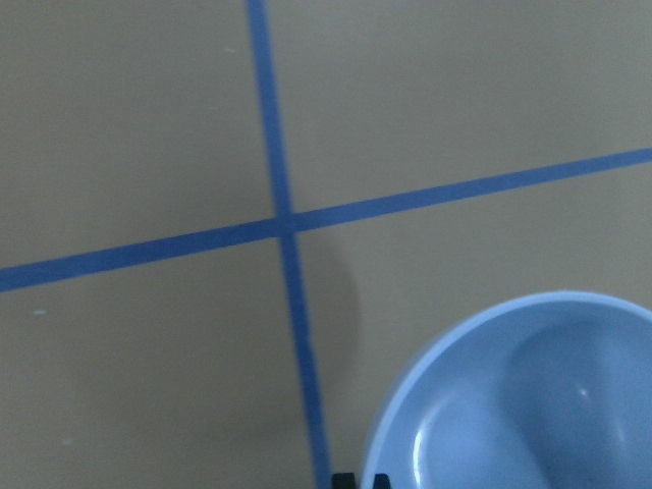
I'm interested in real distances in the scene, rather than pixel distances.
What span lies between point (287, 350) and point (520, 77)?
8.66 inches

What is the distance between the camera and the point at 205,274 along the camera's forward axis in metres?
0.234

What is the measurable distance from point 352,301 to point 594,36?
24.6 centimetres

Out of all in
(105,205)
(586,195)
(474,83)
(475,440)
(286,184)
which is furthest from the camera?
(586,195)

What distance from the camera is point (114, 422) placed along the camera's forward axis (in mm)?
221

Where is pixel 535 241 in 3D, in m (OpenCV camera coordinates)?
(0.135, -0.003, 0.306)

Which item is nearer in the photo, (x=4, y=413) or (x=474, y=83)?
(x=4, y=413)

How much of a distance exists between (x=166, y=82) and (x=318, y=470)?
8.48 inches

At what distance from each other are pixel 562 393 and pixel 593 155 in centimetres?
19.3

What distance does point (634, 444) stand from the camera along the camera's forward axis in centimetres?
18.5

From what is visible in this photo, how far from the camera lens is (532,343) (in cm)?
19.6

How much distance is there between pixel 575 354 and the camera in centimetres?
19.4

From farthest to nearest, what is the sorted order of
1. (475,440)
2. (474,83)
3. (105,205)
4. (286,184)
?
(474,83)
(286,184)
(105,205)
(475,440)

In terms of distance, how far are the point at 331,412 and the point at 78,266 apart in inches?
5.86

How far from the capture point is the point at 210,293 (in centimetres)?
23.5

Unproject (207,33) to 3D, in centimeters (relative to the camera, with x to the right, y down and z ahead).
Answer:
(-5.8, -10.4, 23.0)

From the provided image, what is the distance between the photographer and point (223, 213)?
23.6 centimetres

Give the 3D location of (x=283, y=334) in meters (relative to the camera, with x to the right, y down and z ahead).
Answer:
(-0.022, 0.046, 0.249)

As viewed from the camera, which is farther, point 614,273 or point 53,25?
point 614,273

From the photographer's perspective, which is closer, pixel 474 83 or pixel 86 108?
pixel 86 108

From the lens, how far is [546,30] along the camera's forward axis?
0.994 feet

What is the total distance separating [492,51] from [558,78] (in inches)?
2.14

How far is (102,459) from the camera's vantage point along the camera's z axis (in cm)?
21.9
